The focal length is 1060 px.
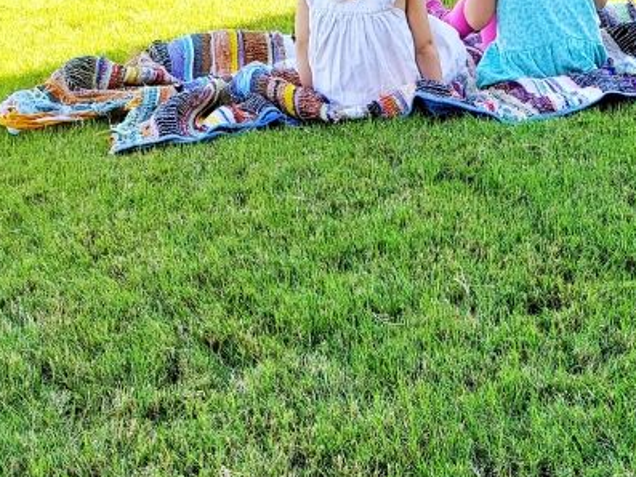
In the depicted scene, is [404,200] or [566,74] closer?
[404,200]

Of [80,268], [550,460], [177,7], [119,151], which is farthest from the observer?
[177,7]

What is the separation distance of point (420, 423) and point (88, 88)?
2.80 m

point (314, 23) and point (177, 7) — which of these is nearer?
point (314, 23)

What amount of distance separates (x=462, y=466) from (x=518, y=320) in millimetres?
563

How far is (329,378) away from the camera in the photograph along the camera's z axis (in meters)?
2.60

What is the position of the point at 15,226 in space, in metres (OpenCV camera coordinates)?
(-0.98, -0.04, 3.55)

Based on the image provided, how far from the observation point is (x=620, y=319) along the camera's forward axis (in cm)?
269

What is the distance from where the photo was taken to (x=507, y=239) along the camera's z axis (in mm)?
3123

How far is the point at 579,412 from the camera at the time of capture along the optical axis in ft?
7.79

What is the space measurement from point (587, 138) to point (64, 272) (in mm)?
1862

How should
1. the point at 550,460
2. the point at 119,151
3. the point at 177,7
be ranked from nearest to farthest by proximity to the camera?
the point at 550,460
the point at 119,151
the point at 177,7

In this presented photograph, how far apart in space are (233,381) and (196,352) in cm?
16

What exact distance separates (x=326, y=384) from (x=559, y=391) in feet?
1.82

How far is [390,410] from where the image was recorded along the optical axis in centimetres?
246

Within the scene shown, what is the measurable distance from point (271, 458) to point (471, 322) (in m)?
0.67

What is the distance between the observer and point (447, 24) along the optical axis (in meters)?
4.70

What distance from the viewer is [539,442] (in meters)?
2.31

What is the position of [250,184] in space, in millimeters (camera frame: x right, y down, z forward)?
(-229, -186, 3670)

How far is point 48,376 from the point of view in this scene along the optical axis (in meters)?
2.76

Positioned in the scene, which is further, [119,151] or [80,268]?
[119,151]

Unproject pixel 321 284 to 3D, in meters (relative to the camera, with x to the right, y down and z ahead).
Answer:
(0.01, 0.13, 3.00)

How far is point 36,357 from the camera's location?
2.82 metres
